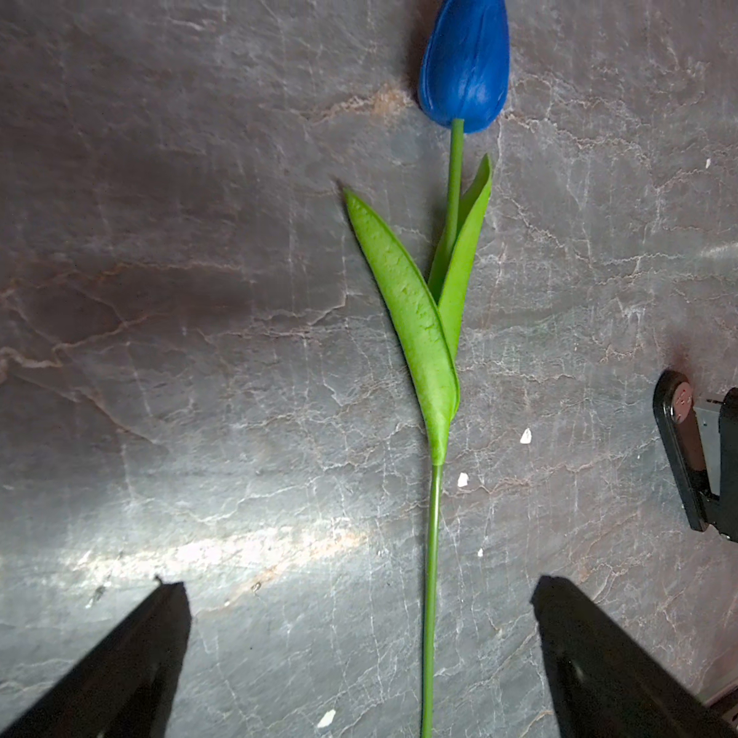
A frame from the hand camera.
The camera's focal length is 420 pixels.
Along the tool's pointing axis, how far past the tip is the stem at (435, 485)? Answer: About 8.6 cm along the axis.
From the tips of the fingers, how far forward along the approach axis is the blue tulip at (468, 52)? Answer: It's 11.5 cm.
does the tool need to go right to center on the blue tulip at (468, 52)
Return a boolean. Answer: True
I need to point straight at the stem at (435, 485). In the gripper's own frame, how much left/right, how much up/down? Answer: You'd move 3.4 cm right and 4.5 cm down.
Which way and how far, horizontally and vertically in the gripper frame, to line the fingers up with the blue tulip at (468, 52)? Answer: It's 3.7 cm right and 11.5 cm up.
